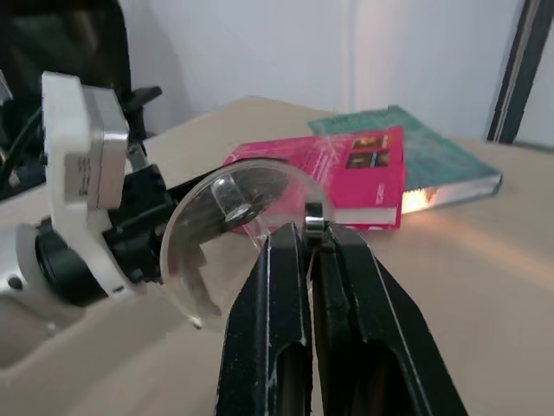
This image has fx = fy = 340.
Say the depth of the point at (515, 69). Measure in millimeters.
Answer: Close to 618 millimeters.
Say the depth of the spoon at pixel (313, 217). Measure in millimeters.
Answer: Close to 82 millimeters.
Say the depth of the point at (276, 252). Measure in millimeters.
Answer: Close to 76 millimeters.
Say the depth of the point at (71, 319). Measure in millimeters.
Answer: Close to 206 millimeters.
Say the depth of the point at (35, 282). Measure in millimeters.
Answer: Close to 176 millimeters.
Say the depth of the point at (93, 182). Measure in millimeters.
Answer: Close to 140 millimeters.
